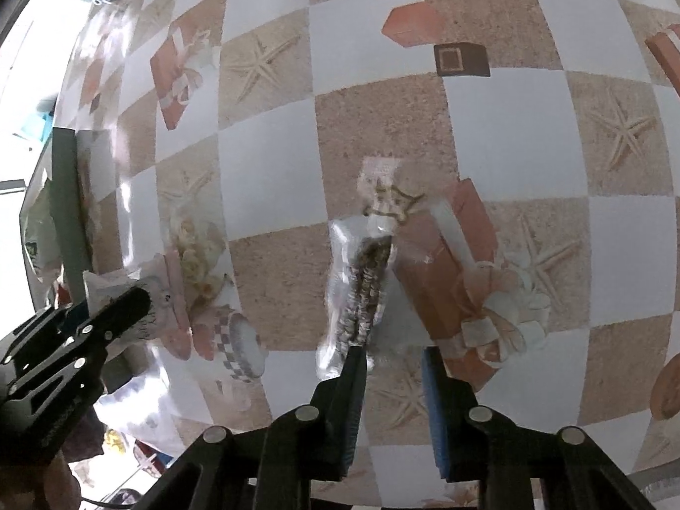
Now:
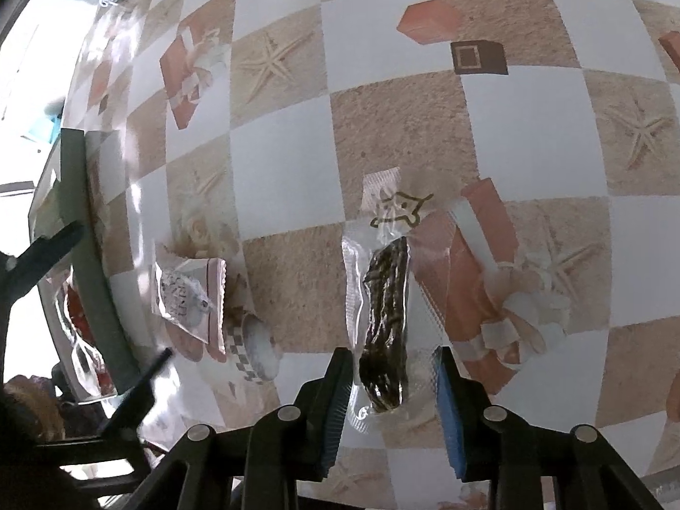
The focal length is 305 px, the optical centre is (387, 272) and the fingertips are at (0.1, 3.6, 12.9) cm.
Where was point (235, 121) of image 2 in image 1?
[223, 122]
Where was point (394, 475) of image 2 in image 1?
[378, 471]
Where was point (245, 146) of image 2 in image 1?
[232, 147]
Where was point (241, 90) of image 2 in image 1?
[230, 91]
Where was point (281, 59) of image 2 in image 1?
[269, 61]
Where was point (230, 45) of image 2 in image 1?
[220, 47]
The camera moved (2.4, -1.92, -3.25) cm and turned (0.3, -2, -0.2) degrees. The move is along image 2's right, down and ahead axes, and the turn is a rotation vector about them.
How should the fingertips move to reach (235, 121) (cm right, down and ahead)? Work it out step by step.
Match in image 1: (223, 122)
Lens distortion: too large to triangulate
Depth: about 17.6 cm
Right of the camera: about -10.7 cm
Down from the camera: about -10.6 cm
Offset = (right, down, depth) - fingertips = (-10.7, -10.6, 17.6) - (0.1, 3.6, 12.9) = (-10.8, -14.2, 4.7) cm
If I closed now, would that point be between the fingertips? no
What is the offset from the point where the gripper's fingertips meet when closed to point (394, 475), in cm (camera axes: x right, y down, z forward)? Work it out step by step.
Match in image 1: (378, 471)
Lens distortion: too large to triangulate
Depth: about 20.8 cm
Right of the camera: about 0.6 cm
Down from the camera: about 16.5 cm
Offset = (right, down, depth) - fingertips = (0.6, 16.5, 20.8) - (0.1, 3.6, 12.9) = (0.5, 12.9, 7.9) cm
If I closed now, would that point be between the fingertips? no
